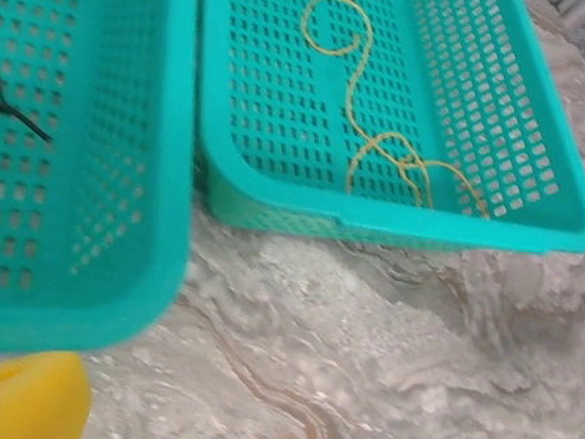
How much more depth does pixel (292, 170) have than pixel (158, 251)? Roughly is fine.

about 171 mm

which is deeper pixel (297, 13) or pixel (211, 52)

pixel (297, 13)

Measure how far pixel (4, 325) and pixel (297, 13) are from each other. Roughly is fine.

about 347 mm

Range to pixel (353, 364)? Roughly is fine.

about 322 mm

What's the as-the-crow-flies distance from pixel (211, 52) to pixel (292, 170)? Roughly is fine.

about 136 mm

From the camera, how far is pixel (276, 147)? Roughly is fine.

about 359 mm

